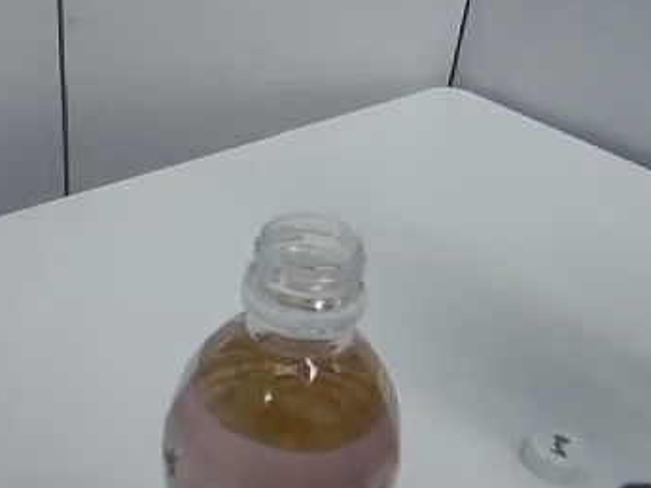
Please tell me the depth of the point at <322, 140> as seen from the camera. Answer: About 78.3 centimetres from the camera.
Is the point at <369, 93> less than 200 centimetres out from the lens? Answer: yes
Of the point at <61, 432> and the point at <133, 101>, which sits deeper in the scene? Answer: The point at <133, 101> is more distant.
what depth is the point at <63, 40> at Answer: Around 68.3 centimetres.
